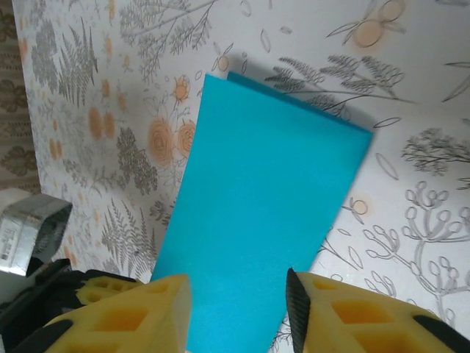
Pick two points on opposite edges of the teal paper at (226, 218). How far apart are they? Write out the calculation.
Physical span ≈ 9.1 cm
Endpoints: (178, 197), (314, 257)
Span in pixels = √((314 - 178)² + (257 - 197)²) = 149 px
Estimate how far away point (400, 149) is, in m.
0.12
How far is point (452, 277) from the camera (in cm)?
11.3
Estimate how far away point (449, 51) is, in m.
0.10
